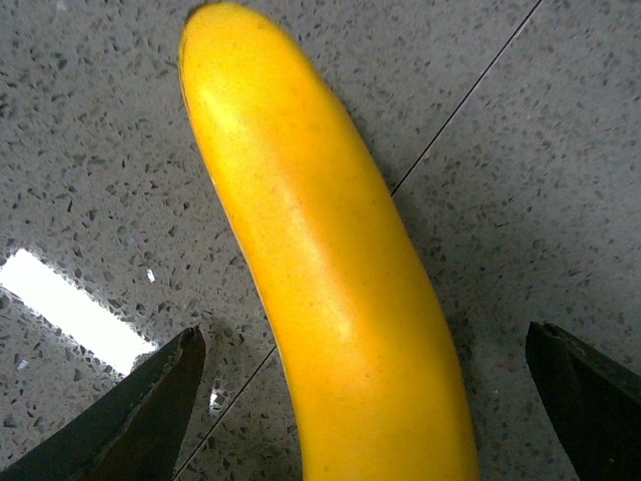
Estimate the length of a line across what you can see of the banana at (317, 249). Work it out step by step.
True span ≈ 3.4 cm
Opposite edges: (251, 271), (400, 223)
Apparent span = sqrt((400 - 251)^2 + (271 - 223)^2) = 157 px
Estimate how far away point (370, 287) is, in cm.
7.7
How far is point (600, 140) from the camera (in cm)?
13.1
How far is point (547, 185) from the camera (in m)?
0.13
